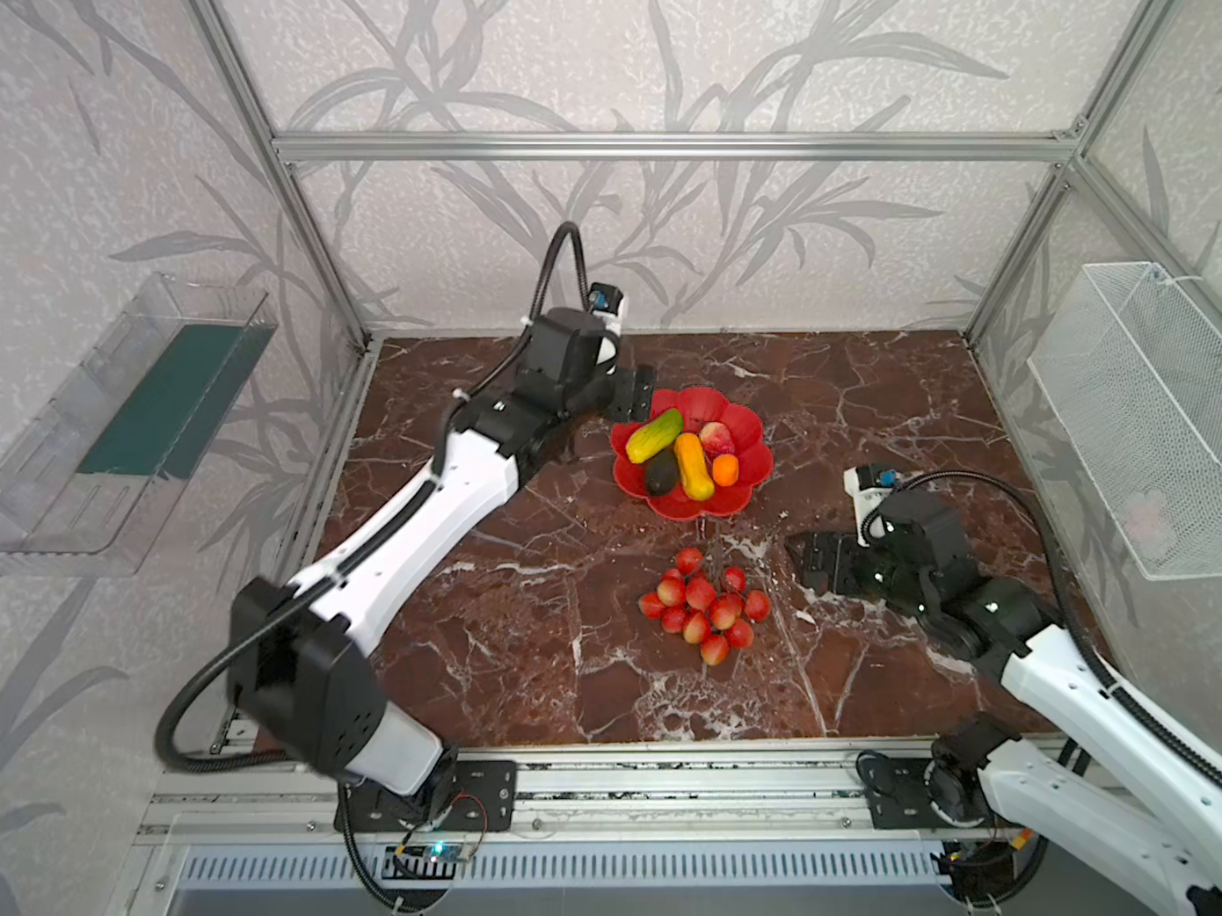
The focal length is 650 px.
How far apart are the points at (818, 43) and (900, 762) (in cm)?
92.3
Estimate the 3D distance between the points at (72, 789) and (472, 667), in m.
0.41
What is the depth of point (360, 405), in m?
1.15
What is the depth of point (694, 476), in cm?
99.7
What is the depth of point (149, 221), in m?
0.76
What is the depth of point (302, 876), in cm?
70.9
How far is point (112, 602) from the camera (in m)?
0.71
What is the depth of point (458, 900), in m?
0.70
